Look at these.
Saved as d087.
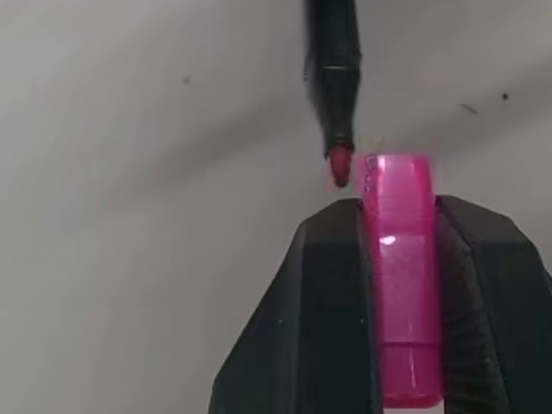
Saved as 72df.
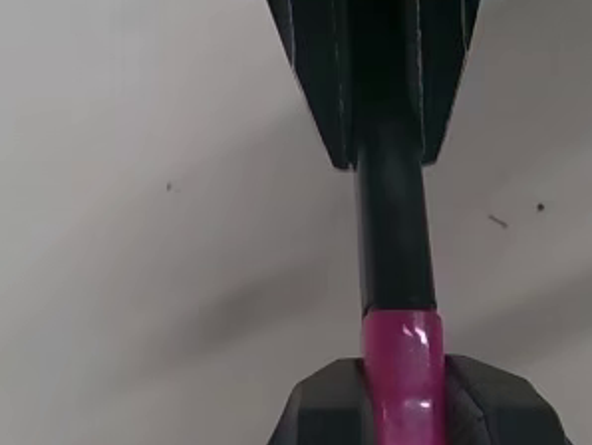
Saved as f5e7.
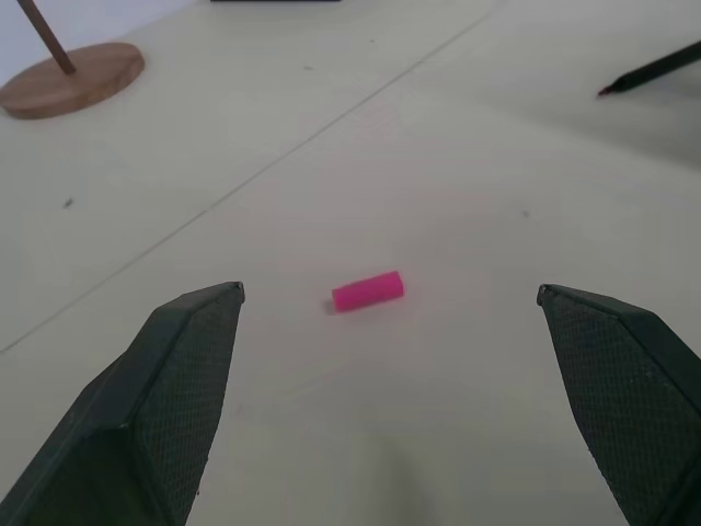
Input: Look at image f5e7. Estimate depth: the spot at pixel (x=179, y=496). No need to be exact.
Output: Somewhere near 7 cm.
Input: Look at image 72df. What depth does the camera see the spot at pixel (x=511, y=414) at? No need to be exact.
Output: The depth is 7 cm.
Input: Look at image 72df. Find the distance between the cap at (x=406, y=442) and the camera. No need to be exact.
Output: It's roughly 9 cm from the lens.
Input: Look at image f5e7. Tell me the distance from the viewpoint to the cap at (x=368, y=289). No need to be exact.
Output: About 19 cm.
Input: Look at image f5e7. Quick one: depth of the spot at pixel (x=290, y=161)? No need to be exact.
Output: 28 cm or so.
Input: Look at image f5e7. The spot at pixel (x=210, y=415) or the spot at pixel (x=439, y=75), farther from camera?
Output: The spot at pixel (x=439, y=75) is the farther one.
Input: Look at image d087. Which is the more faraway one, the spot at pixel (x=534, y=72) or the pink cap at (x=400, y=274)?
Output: Probably the spot at pixel (x=534, y=72).
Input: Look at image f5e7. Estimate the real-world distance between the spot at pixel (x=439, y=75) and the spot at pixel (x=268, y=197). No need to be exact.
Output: The distance is about 17 cm.
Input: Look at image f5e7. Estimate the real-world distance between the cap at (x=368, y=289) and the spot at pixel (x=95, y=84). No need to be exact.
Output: Around 37 cm.
